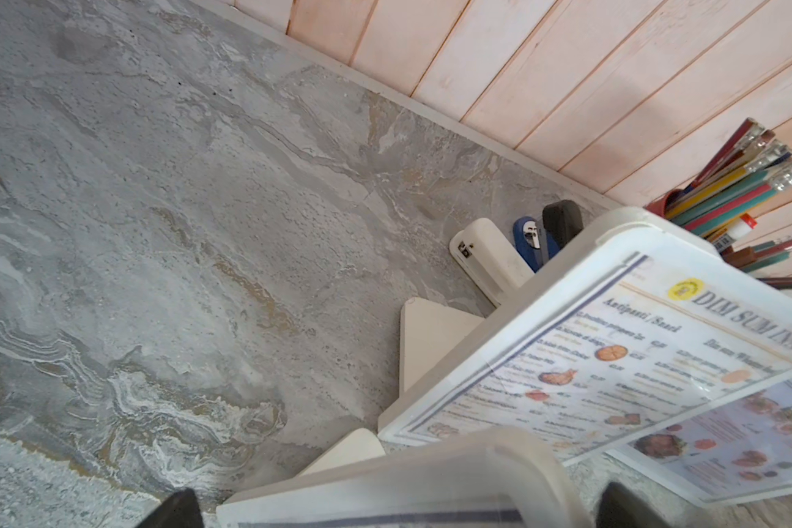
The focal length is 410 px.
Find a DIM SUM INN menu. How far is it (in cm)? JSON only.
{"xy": [674, 334], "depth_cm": 18.9}
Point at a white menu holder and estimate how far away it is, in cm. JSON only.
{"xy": [637, 334], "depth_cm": 18.9}
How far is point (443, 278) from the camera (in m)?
0.359
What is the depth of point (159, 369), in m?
0.249
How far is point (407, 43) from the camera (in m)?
0.373
